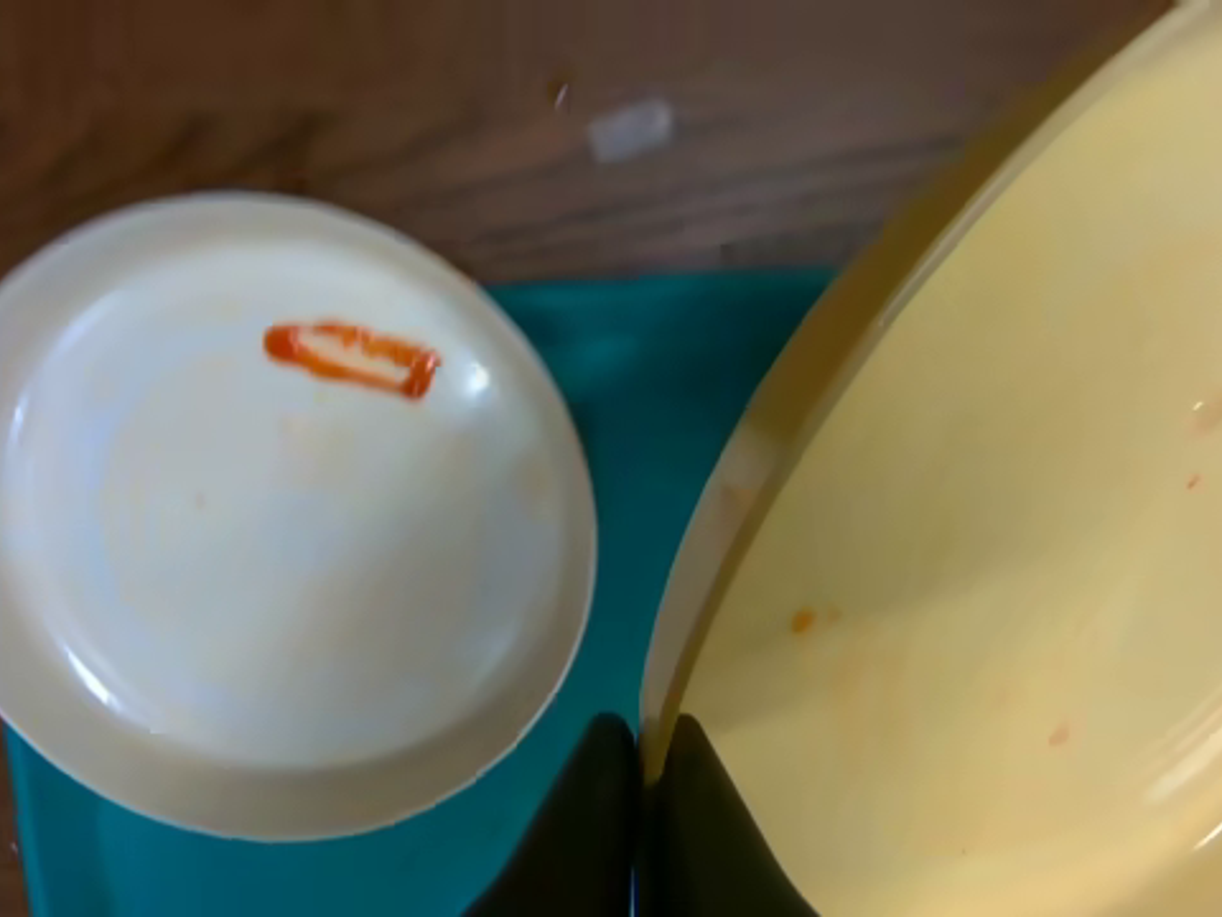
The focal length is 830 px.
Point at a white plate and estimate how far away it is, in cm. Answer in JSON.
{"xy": [258, 551], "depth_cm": 25.7}
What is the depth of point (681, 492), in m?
0.262
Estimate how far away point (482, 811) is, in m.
0.272
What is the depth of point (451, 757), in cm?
26.1
